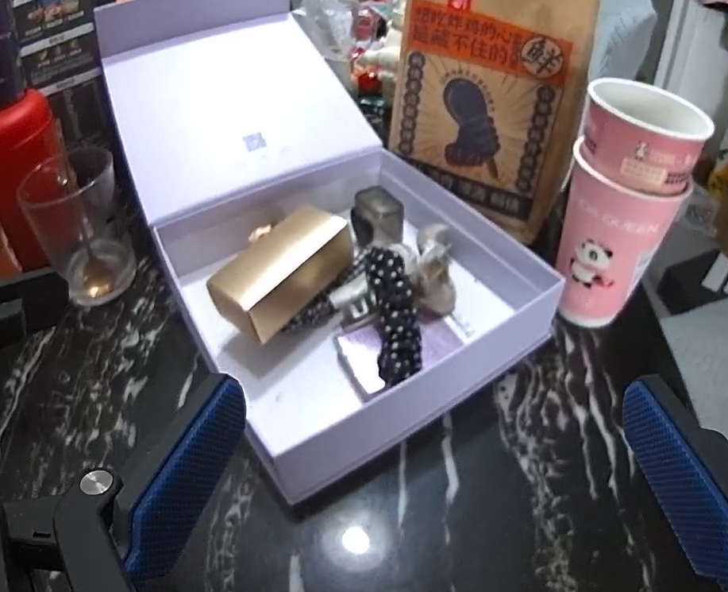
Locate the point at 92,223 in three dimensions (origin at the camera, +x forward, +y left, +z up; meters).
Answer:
(0.328, 0.208, 0.048)

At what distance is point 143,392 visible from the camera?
32.0 centimetres

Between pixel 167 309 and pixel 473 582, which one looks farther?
pixel 167 309

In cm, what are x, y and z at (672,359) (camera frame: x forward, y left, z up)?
(32.6, -23.8, -5.7)

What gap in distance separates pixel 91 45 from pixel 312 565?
489mm

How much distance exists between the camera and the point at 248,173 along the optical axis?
1.287 ft

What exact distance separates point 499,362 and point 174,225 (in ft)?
0.864

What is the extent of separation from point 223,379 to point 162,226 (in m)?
0.288

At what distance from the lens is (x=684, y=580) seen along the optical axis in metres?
0.207

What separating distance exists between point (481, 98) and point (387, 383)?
0.776 ft

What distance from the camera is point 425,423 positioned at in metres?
0.301

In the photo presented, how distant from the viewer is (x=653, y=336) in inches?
13.49

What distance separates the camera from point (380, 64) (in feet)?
1.838

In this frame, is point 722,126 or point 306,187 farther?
point 722,126

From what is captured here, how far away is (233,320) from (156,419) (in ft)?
0.290

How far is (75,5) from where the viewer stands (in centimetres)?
36.7

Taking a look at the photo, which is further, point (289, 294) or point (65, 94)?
point (65, 94)

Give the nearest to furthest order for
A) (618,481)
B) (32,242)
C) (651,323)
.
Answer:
(618,481), (651,323), (32,242)

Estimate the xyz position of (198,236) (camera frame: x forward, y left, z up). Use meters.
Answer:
(0.383, 0.137, 0.045)

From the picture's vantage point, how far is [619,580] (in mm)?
217

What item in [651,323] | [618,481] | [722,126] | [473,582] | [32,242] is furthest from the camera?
[722,126]

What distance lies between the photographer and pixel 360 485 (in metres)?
0.275

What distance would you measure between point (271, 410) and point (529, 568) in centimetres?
18.4
